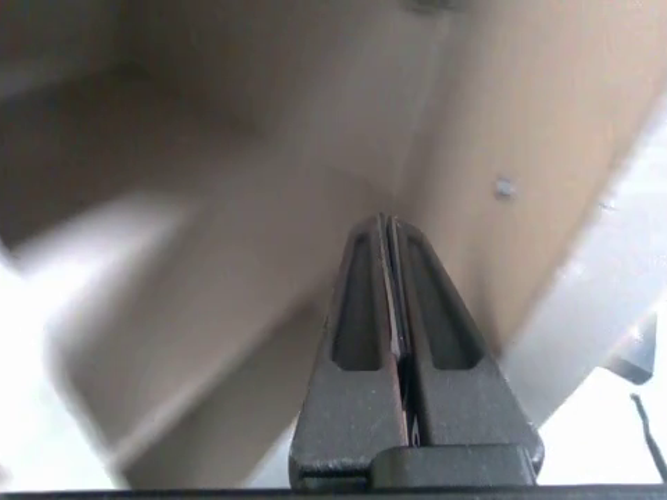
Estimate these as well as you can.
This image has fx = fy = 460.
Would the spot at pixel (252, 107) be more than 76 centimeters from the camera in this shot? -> nope
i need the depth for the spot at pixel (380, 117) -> 50.8 centimeters
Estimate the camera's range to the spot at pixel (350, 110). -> 52.2 centimeters
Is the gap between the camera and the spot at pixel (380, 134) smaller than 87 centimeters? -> yep
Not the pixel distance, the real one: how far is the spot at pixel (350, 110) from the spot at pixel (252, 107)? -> 14.9 centimeters
